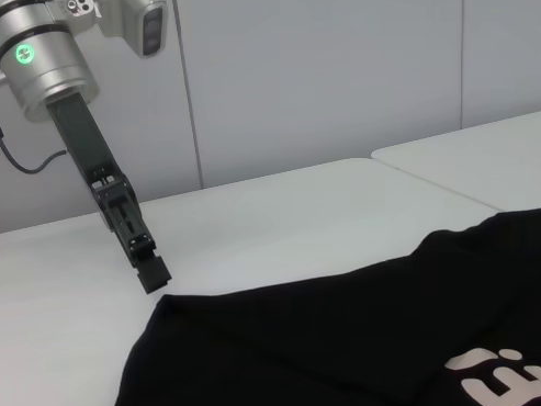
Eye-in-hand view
Q1. What is the depth value of point [245, 60] (cm)?
A1. 83.5

Q2. Depth of the shirt near [390, 385] from the viewer (cm)?
A2. 39.1

Q3. Determine whether point [168, 2] is positioned farther from the camera than point [393, 42].
A3. no

Q4. How far is point [35, 108] from me, looking through this camera (cm)?
A4. 47.3

Q5. From the camera, how far is point [305, 145] (cm)?
A5. 90.1

